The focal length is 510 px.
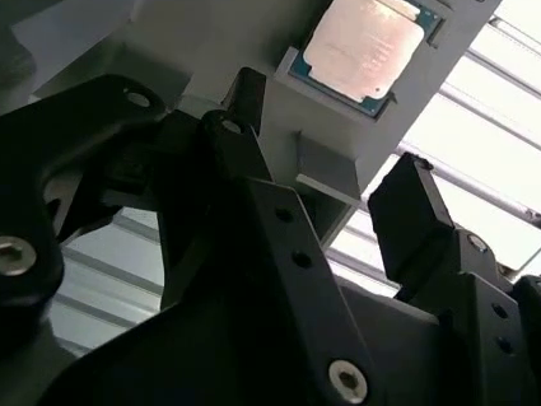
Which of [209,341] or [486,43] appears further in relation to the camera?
[486,43]

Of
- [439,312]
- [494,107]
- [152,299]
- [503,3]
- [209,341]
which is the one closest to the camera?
[209,341]

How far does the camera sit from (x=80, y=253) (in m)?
0.32

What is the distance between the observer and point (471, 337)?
0.08 metres

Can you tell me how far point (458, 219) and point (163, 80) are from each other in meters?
0.18

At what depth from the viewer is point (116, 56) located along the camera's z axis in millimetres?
239

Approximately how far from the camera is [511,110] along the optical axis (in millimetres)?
248

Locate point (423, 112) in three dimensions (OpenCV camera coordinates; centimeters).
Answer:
(7.8, -4.6, 25.1)

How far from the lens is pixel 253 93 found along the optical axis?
0.13 m

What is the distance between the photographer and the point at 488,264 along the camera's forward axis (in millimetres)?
115

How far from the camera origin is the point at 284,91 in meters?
0.24

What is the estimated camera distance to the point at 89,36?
17.3cm

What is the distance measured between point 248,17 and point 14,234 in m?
0.18

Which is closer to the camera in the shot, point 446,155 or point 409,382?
point 409,382

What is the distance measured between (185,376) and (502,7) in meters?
0.22

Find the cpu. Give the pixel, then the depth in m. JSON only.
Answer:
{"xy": [363, 46], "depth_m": 0.213}

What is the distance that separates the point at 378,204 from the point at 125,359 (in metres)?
0.10

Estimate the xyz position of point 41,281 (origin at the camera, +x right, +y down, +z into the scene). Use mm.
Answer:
(-28, 10, 64)
